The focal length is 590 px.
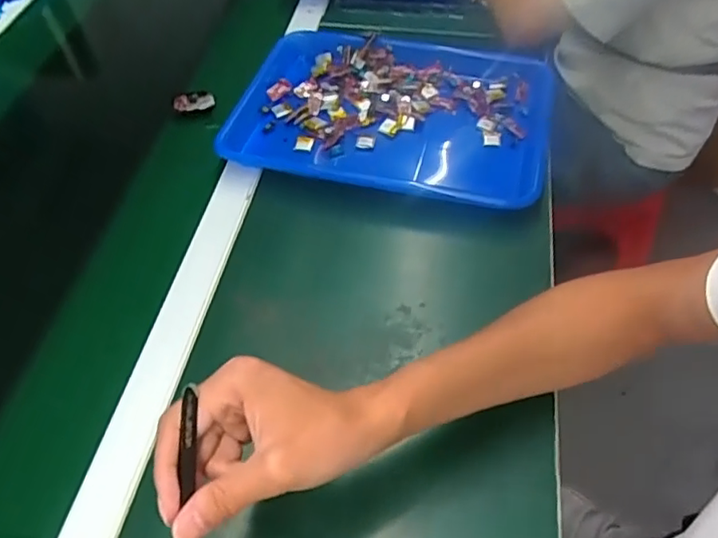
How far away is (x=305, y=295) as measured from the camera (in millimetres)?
532

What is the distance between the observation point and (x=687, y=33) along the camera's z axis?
0.77 m

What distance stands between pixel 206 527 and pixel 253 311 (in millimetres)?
233

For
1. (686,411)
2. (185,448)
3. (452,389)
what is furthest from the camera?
(686,411)

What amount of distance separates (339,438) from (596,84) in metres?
0.79

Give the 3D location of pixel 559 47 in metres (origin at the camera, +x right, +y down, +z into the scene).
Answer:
(0.315, -0.346, 0.949)

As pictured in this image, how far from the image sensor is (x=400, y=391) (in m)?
0.35

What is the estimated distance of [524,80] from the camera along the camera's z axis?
0.69m

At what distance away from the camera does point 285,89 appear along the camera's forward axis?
0.70 m

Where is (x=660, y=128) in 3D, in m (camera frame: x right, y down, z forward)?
(0.449, -0.207, 0.895)

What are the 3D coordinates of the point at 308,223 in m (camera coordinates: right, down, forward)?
(-0.051, -0.044, 0.594)

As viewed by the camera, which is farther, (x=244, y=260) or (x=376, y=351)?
(x=244, y=260)

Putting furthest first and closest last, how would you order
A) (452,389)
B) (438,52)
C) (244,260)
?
(438,52) → (244,260) → (452,389)

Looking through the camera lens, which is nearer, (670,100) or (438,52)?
(438,52)

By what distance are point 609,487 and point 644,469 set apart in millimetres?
77

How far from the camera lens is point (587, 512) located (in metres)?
0.61

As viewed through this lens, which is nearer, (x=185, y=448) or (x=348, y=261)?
(x=185, y=448)

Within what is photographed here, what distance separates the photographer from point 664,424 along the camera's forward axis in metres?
1.16

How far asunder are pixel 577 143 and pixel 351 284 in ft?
1.62

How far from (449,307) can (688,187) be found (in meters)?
1.24

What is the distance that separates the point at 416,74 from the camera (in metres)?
0.72

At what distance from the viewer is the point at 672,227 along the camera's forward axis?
61.21 inches

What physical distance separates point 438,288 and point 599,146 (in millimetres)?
488
